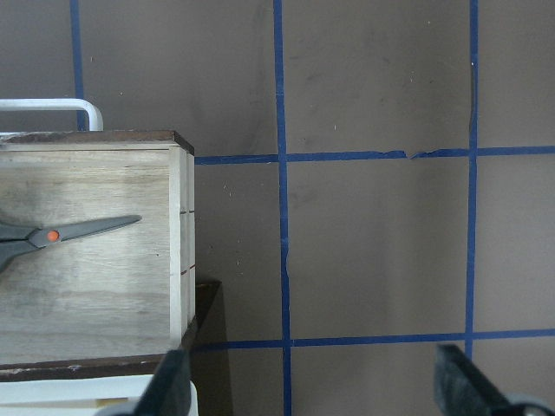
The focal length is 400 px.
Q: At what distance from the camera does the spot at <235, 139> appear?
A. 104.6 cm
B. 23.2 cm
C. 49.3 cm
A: C
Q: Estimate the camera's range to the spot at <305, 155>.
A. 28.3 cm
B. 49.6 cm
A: B
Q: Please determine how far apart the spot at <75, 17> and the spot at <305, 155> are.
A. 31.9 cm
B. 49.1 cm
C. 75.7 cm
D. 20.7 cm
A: A
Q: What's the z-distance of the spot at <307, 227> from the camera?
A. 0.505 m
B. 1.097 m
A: A
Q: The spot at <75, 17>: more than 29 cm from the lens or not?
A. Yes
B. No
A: A
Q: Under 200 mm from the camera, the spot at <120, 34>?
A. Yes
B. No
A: B
